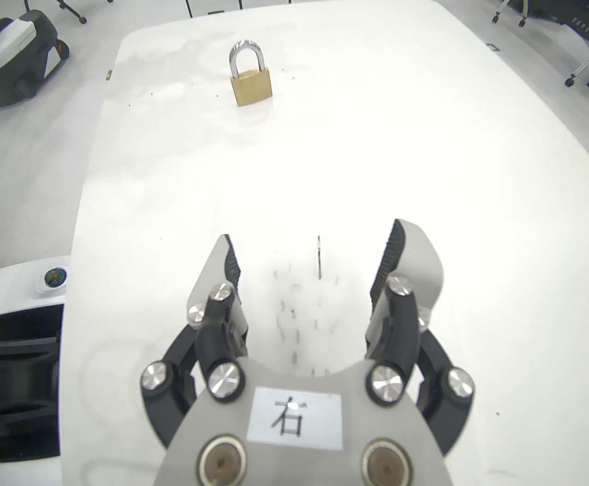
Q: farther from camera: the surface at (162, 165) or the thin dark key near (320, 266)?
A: The surface at (162, 165).
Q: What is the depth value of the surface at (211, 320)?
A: Roughly 3.0 inches.
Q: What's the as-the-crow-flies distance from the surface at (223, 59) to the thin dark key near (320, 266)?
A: Roughly 13.2 inches.
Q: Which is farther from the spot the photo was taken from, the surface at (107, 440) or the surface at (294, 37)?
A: The surface at (294, 37).
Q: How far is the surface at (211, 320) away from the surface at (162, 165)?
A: Roughly 8.6 inches.
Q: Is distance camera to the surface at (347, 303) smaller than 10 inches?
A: Yes.
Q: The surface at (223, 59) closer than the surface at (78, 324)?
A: No.
